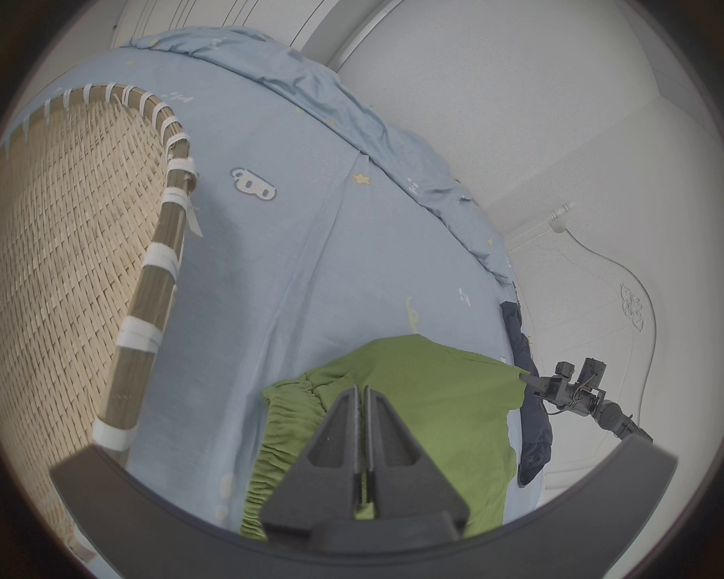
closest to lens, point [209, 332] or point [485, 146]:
point [209, 332]
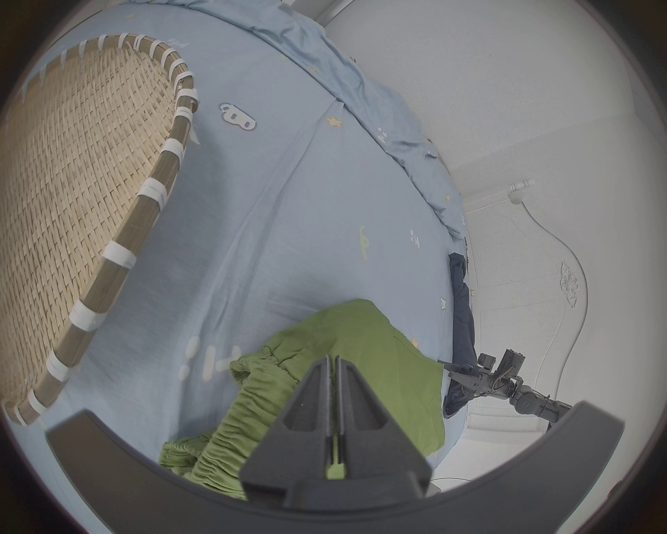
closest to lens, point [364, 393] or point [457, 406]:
point [364, 393]
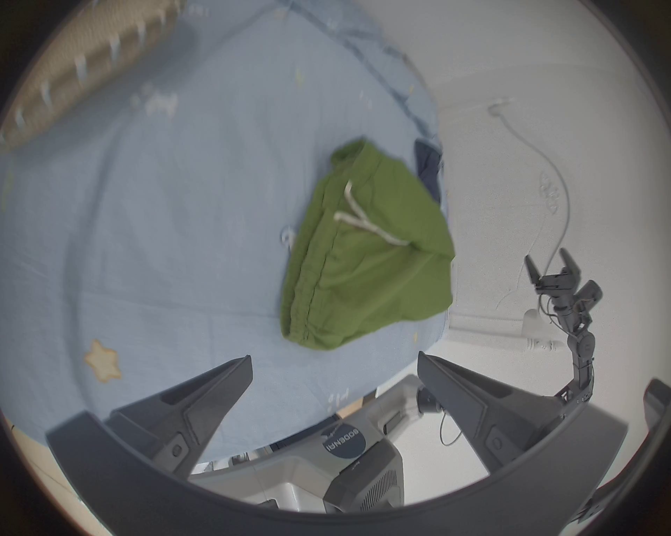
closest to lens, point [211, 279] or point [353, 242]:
point [211, 279]
